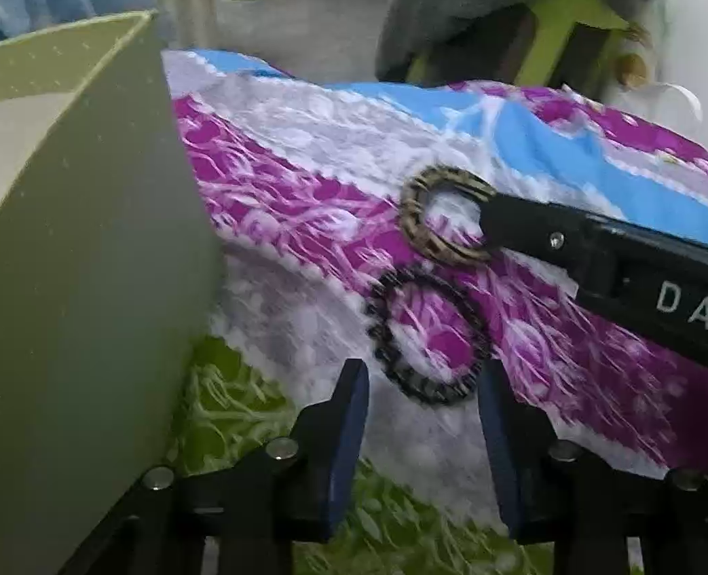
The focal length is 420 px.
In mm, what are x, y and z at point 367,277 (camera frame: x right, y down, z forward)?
(5, -4, 160)

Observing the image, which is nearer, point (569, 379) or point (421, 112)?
point (569, 379)

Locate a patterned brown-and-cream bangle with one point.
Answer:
[446,214]

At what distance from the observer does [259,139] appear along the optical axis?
191 mm

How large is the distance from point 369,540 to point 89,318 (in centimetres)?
10.3

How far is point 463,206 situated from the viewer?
17.8 centimetres

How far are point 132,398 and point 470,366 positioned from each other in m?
0.117

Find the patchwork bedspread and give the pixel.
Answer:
(563,170)

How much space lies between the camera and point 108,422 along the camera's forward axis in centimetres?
8.7

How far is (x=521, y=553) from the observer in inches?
4.78

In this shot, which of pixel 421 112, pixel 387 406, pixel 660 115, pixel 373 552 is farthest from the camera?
pixel 660 115

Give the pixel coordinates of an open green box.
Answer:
[54, 292]

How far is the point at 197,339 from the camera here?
14.3 cm

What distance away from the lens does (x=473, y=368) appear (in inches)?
5.93

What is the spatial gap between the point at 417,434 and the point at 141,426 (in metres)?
0.090

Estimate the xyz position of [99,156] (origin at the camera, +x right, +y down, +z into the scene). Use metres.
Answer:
(-0.051, -0.024, 0.067)

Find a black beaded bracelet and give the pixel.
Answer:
(427, 337)

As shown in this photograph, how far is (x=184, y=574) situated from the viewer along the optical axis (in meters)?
0.057

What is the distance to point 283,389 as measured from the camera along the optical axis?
141 millimetres

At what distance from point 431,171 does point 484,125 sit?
0.207 ft

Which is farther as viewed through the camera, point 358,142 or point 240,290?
point 358,142
